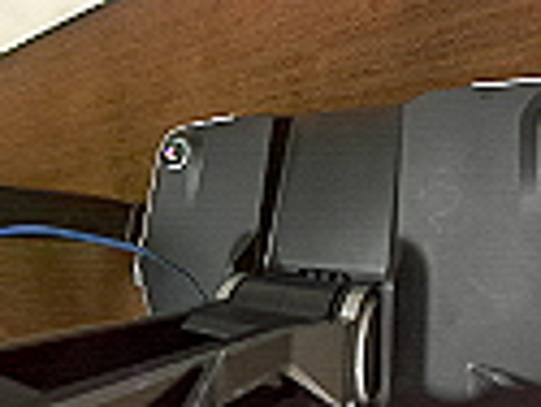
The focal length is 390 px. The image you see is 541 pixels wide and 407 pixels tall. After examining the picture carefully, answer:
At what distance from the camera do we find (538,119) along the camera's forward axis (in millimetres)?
391

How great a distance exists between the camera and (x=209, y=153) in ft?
2.069

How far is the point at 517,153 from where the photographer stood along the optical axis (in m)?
0.398

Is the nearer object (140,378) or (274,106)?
(140,378)

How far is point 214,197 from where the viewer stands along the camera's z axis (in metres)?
0.606

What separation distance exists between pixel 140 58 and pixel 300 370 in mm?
1108

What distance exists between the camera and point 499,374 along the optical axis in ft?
1.092

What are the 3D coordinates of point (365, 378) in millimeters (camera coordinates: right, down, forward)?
(91, 167, 365)

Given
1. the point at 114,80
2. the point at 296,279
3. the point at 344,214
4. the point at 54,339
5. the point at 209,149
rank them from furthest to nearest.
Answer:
1. the point at 114,80
2. the point at 209,149
3. the point at 344,214
4. the point at 296,279
5. the point at 54,339

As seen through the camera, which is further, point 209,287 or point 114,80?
point 114,80

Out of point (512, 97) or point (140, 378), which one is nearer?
point (140, 378)

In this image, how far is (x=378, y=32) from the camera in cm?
78.8

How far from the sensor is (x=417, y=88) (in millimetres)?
703

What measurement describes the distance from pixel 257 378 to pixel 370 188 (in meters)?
0.316

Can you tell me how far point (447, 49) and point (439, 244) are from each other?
0.448 meters

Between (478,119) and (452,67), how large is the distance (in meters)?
0.334

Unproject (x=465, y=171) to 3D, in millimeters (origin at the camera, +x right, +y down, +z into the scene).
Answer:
(217, -36, 421)

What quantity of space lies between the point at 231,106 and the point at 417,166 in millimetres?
619

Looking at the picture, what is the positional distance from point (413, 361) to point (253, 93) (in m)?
0.707

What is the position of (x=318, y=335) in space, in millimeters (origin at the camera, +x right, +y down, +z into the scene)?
(41, 112, 329)

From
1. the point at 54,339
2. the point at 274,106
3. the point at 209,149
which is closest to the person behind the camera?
the point at 54,339

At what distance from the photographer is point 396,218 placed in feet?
1.482

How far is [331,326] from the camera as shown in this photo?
34.3 cm
